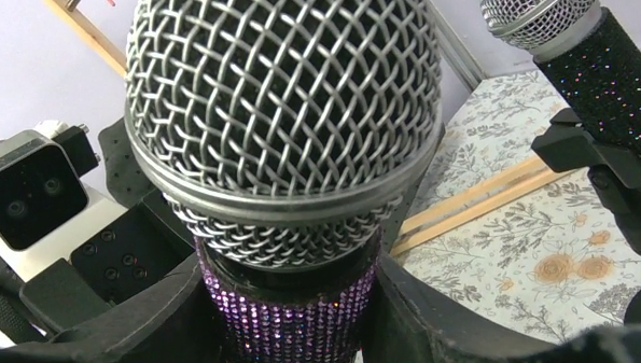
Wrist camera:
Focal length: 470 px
Using depth, how far is the point at x=499, y=211 from the point at x=457, y=339? Roughly is fine. 60 cm
How far off is the point at x=134, y=141 from the point at x=510, y=65? Roughly is fine. 93 cm
The point at x=499, y=211 is further than the point at x=224, y=86 by how much? Roughly is fine. 57 cm
